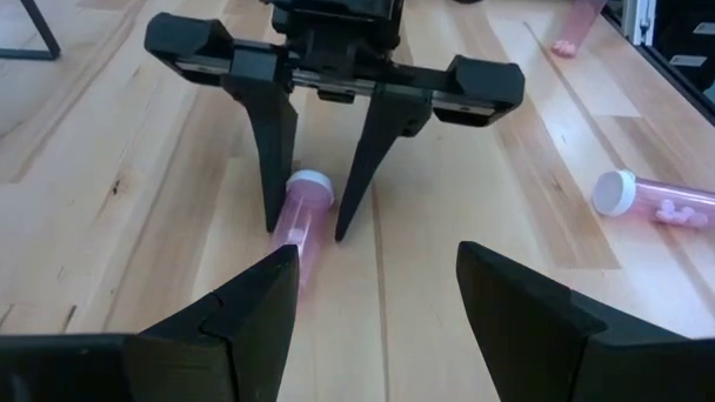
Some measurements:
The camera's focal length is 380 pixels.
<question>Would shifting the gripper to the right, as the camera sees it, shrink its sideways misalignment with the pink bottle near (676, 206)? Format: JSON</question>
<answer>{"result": "yes"}</answer>
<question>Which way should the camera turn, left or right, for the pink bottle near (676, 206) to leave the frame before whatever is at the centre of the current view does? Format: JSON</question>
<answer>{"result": "left"}</answer>
